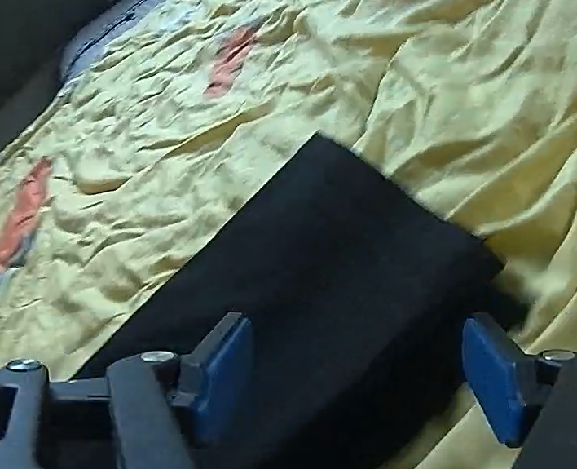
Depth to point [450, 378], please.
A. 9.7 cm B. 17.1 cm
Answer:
B.
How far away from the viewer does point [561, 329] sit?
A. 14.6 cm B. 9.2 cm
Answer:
A.
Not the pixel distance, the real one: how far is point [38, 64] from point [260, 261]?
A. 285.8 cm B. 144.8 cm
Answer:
B.
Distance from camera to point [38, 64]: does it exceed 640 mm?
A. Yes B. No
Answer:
A.
